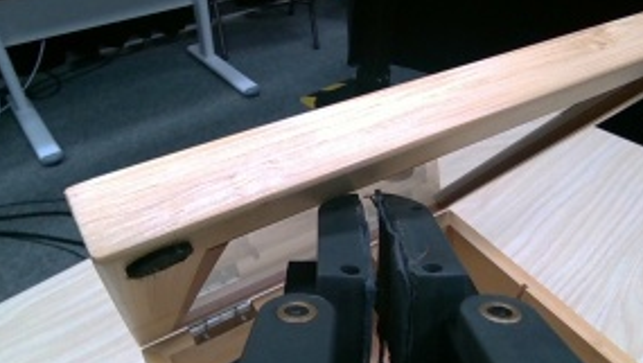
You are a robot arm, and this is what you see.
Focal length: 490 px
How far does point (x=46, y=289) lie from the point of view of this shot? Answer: 15.4 inches
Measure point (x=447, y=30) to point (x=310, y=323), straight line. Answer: 60.3 inches
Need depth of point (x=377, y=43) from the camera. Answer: 66.3 inches
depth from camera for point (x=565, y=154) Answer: 21.7 inches
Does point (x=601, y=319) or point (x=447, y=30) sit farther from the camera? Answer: point (x=447, y=30)
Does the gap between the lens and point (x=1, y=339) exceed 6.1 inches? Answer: yes
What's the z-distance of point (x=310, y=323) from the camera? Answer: 2.7 inches
